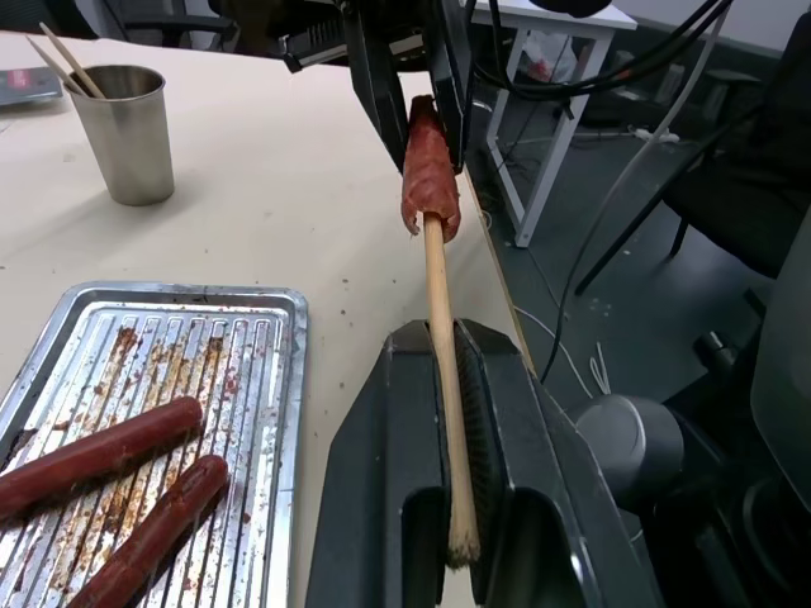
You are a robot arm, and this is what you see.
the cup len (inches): 3.9
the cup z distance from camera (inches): 13.5
